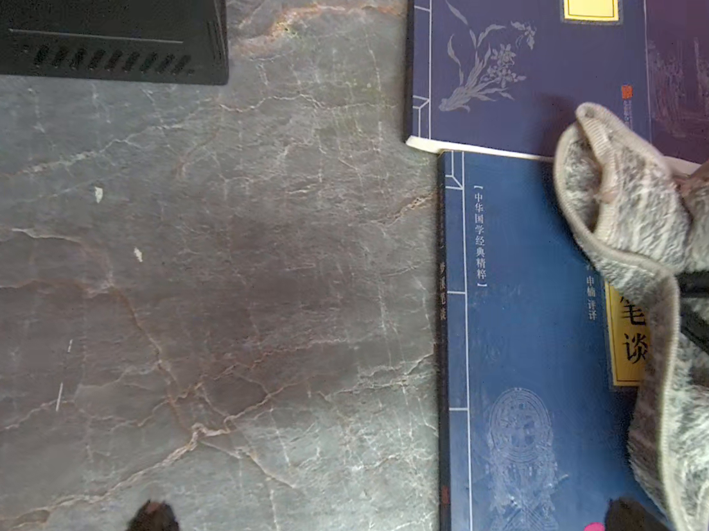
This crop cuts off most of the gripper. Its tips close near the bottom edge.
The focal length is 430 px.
<question>Find the offset of the grey cloth @ (668, 269) from the fingertip point, expressed in the gripper frame. Measure in centimeters.</question>
<answer>Right by 12.1 cm; up by 0.5 cm; forward by 10.9 cm</answer>
